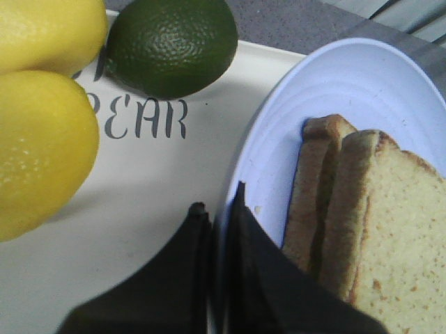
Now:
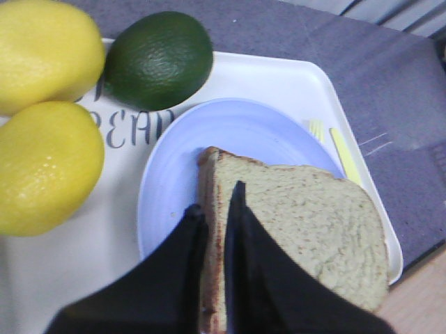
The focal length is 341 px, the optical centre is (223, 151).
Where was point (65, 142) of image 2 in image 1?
[45, 121]
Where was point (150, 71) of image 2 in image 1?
[162, 47]
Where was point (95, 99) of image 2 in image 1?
[95, 79]
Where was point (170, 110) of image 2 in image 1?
[183, 100]
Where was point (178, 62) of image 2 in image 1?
[196, 41]
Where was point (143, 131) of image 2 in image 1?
[150, 122]
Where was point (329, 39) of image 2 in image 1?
hidden
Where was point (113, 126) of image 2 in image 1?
[114, 113]
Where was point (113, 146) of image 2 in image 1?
[113, 136]
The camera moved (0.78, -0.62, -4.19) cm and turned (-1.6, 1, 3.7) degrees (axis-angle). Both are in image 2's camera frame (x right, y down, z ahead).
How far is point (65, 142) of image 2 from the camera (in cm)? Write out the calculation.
Same point in image 1: (45, 121)
Lens distortion: small
Corrected for the turn = (45, 121) rotated by (1.6, -1, -3.7) degrees = (35, 123)
Disparity in x = 35 − 65 = -30 px
Pixels from centre = 35 − 223 = -188 px
Depth = (focal length × move right − pixels from centre × move ahead) ÷ disparity = (341 × 0.78 − (-188) × (-4.19)) ÷ (-30) = (265.98 − 787.72) ÷ (-30) = -521.74 ÷ (-30) = 17.4 cm
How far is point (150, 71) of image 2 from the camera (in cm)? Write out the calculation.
Same point in image 1: (162, 47)
Lens distortion: small
Corrected for the turn = (162, 47) rotated by (1.6, -1, -3.7) degrees = (148, 41)
Disparity in y = 41 − 71 = -30 px
Pixels from centre = 41 − 151 = -110 px
Depth = (focal length × move down − pixels from centre × move ahead) ÷ disparity = (341 × (-0.62) − (-110) × (-4.19)) ÷ (-30) = (-211.42 − 460.9) ÷ (-30) = -672.32 ÷ (-30) = 22.4 cm
